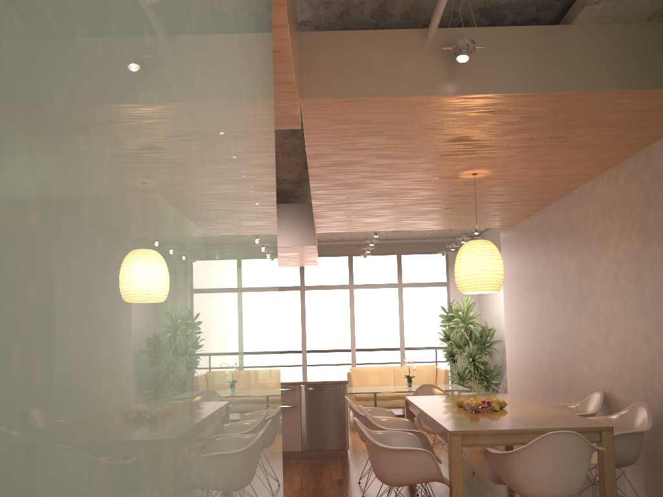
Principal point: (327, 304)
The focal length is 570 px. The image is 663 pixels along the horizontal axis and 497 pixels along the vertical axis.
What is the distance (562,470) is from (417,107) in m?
2.30

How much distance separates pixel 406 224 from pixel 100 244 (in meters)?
6.99

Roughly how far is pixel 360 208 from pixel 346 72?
2.87 m

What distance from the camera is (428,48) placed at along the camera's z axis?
331cm

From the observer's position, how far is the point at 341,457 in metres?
6.69

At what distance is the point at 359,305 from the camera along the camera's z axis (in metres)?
11.9

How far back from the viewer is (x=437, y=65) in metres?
3.31

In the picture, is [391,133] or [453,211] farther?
[453,211]

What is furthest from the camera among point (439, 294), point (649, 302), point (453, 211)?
point (439, 294)

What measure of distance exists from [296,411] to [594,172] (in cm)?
401

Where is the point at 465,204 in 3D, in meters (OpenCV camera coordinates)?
(1.48, -1.06, 6.13)

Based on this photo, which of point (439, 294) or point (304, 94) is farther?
point (439, 294)

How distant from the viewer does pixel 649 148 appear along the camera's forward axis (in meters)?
4.32

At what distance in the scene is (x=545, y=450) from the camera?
128 inches

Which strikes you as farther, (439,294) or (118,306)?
(439,294)

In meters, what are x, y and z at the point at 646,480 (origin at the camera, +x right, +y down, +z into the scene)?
(2.50, 1.38, 4.48)

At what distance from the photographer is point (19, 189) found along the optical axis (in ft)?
0.70

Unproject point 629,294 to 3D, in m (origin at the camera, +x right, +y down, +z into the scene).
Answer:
(2.46, -0.08, 4.66)

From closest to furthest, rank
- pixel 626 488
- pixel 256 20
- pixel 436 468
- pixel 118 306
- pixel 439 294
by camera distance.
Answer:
pixel 118 306 < pixel 256 20 < pixel 436 468 < pixel 626 488 < pixel 439 294

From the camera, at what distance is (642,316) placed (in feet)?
14.7

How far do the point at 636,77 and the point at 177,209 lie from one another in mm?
3646

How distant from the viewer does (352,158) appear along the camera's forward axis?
14.5 ft

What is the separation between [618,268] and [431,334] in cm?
712
